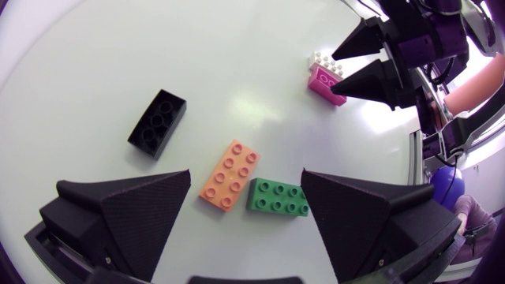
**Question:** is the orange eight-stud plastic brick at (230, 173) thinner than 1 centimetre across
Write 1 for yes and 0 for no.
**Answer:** 0

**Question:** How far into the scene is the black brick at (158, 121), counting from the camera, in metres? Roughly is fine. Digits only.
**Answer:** 0.16

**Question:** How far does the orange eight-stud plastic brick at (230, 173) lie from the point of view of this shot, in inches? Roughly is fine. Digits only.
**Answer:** 6

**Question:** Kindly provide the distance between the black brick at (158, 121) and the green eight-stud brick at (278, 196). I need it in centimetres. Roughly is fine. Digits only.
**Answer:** 14

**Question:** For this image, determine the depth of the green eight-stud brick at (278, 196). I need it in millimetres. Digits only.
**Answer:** 162

